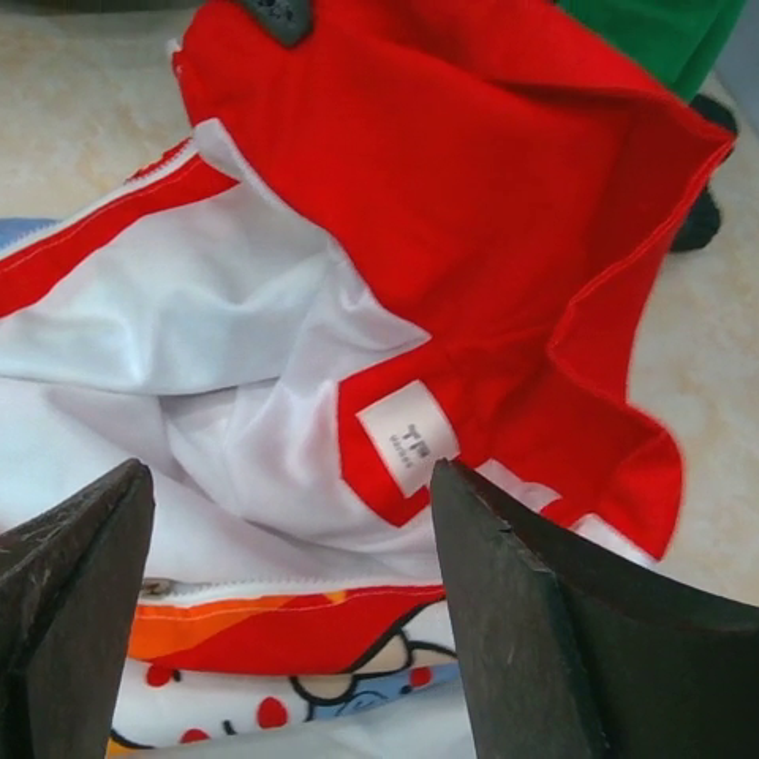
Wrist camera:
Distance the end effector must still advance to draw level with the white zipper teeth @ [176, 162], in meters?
0.235m
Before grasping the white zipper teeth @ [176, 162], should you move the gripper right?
no
